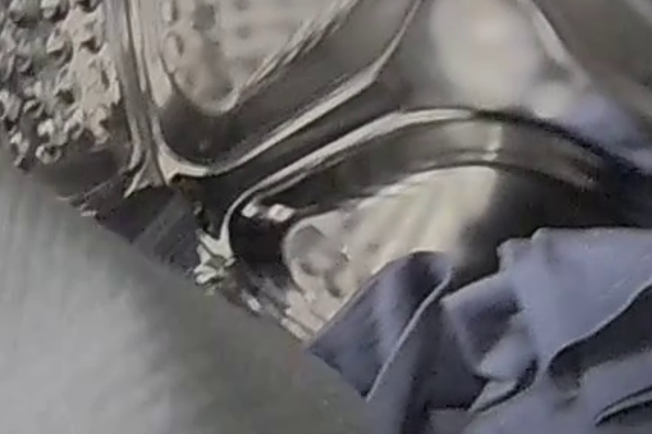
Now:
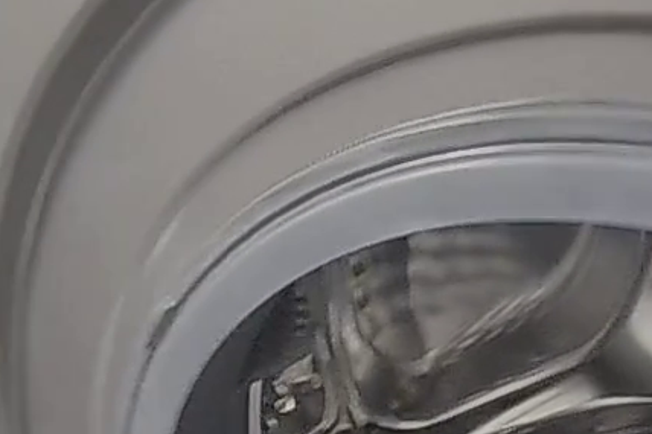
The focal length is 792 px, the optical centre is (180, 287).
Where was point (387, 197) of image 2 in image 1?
out of view
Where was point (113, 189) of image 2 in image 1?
out of view
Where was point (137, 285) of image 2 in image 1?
out of view
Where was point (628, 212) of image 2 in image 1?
out of view
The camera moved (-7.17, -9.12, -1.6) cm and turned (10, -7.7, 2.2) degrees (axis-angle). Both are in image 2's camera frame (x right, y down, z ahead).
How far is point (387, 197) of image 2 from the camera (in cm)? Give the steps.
Same point in image 1: out of view, so can't triangulate
Estimated depth ≈ 17.6 cm
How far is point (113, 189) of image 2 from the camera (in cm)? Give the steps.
Same point in image 1: out of view, so can't triangulate
Estimated depth ≈ 24.4 cm
